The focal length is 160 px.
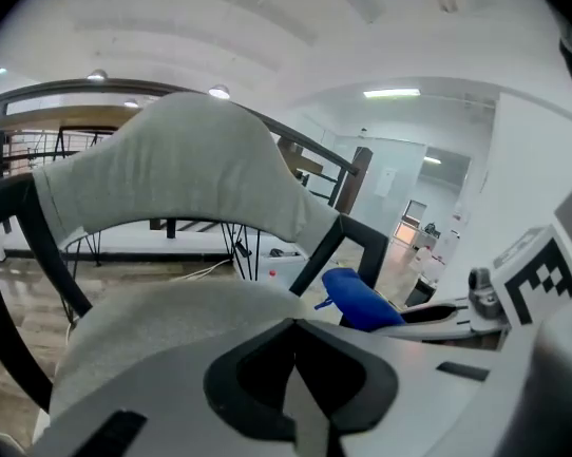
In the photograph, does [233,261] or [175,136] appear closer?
[175,136]

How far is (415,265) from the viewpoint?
2.348 m

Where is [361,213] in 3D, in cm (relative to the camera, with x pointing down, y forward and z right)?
(-36.6, 352.1, 175.7)

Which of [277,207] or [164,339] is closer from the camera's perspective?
[164,339]

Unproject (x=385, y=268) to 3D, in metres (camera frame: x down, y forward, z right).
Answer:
(0.604, 2.185, 1.555)

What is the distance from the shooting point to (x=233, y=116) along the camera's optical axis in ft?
1.030

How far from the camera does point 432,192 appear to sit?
443.7 cm

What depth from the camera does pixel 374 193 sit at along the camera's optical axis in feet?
10.827

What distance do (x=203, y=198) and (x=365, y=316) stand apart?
359mm

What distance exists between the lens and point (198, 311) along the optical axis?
213 millimetres

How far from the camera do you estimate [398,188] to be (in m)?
2.883

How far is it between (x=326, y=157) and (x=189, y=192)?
129.7 cm

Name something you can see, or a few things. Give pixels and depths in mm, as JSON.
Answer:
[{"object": "seat", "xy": [160, 323], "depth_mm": 167}, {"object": "cloth", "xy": [360, 299], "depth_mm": 151}]

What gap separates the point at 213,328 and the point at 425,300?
5.358 feet

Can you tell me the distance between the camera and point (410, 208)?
207.14 inches

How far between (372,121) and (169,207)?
177.41 inches

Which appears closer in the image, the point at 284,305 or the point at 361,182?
the point at 284,305

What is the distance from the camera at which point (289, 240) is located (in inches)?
14.49
